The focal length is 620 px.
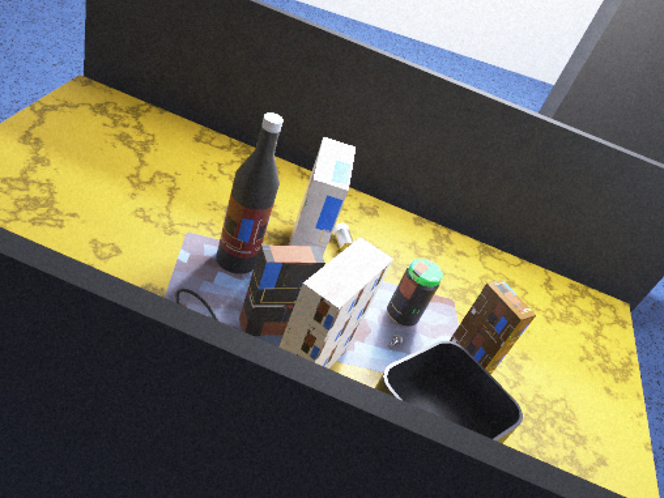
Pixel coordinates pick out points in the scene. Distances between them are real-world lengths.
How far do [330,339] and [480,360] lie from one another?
321 millimetres

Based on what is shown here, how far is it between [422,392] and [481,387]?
96 mm

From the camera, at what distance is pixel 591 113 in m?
1.988

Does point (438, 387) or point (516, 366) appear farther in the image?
point (516, 366)

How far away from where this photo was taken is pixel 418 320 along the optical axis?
1.165 meters

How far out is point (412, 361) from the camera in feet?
3.290

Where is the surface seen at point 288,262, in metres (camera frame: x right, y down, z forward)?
(-0.066, 0.020, 0.935)

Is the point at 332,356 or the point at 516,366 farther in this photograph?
the point at 516,366

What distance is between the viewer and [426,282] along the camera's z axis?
1089mm

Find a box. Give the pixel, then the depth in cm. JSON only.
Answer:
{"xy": [335, 303], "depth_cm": 83.2}

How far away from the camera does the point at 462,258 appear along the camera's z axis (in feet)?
4.542

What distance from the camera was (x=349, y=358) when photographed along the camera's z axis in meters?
1.057

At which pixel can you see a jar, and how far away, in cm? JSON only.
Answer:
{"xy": [415, 292], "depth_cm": 110.3}

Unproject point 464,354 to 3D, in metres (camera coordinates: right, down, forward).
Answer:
(0.221, 0.177, 1.037)

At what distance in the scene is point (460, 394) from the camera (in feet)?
3.485

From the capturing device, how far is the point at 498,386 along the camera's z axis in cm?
99.7

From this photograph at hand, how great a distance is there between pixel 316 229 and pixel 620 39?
4.144 ft

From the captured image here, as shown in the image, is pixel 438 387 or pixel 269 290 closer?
pixel 269 290

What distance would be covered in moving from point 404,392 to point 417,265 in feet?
0.738
